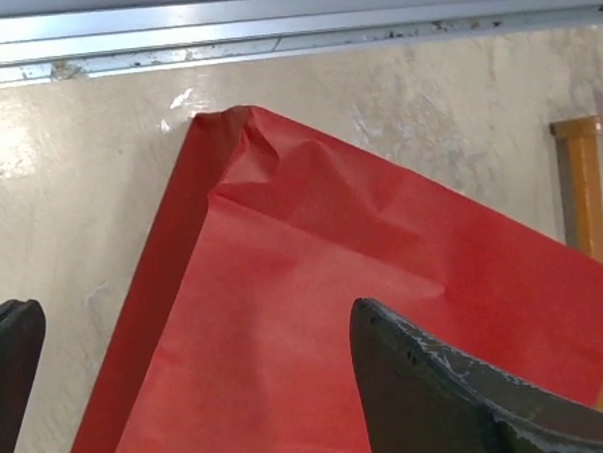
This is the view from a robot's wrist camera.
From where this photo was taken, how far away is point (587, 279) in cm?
Roughly 30.7cm.
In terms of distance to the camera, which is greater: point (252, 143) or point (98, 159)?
Point (98, 159) is more distant.
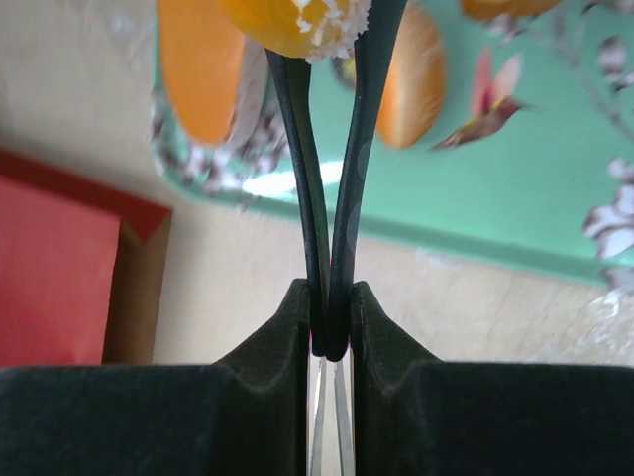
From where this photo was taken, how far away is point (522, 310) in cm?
Roughly 28.3cm.
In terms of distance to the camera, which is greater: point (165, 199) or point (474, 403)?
Point (165, 199) is more distant.
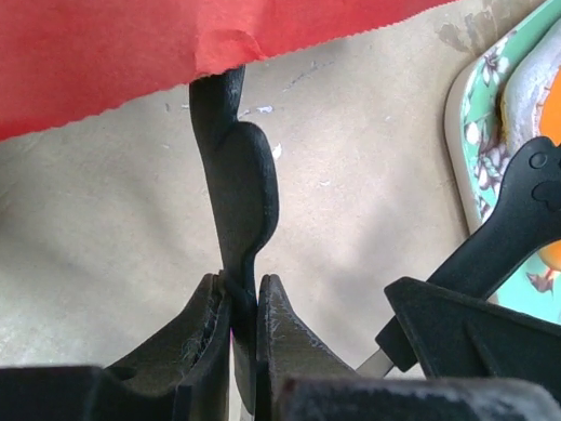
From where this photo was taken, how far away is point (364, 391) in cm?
Roughly 3.3cm.
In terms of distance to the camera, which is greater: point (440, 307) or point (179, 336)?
Point (440, 307) is more distant.
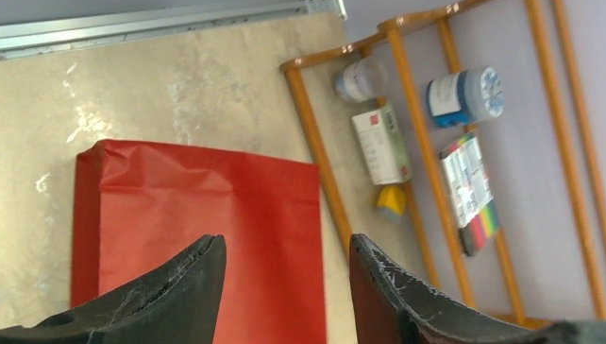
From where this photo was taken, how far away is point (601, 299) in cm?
Roughly 53.7cm.
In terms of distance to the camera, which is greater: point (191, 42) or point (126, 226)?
Point (191, 42) is more distant.
